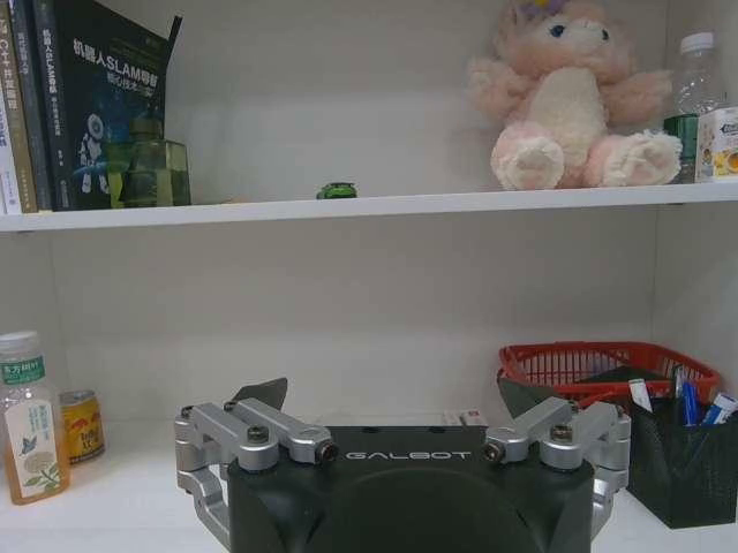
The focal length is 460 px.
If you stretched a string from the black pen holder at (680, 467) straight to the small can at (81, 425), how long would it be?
The estimated distance from the small can at (81, 425) to the black pen holder at (680, 467) is 0.735 meters.
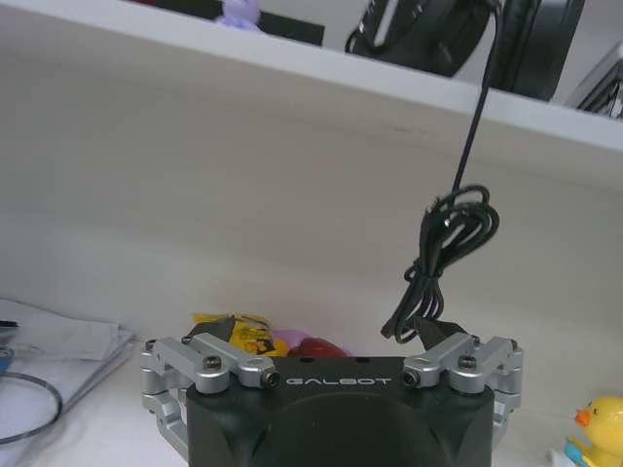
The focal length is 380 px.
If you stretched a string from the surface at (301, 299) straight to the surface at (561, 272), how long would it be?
The estimated distance from the surface at (561, 272) to the surface at (301, 299) is 0.356 meters.
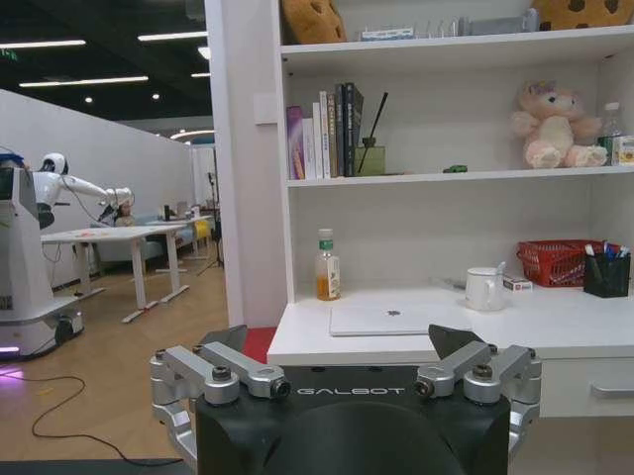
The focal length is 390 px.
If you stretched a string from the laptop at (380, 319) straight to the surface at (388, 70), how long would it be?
The estimated distance from the surface at (388, 70) to the laptop at (380, 319) is 0.760 meters.
